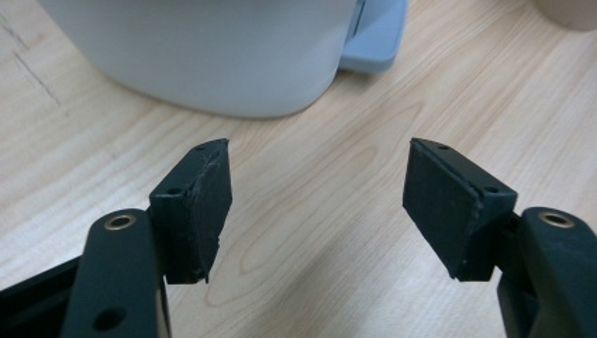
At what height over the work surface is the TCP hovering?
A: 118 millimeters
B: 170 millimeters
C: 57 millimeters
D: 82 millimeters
C
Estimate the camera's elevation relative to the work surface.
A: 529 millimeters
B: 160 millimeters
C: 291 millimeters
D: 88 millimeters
B
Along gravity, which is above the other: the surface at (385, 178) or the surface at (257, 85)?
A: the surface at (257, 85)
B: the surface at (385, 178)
A
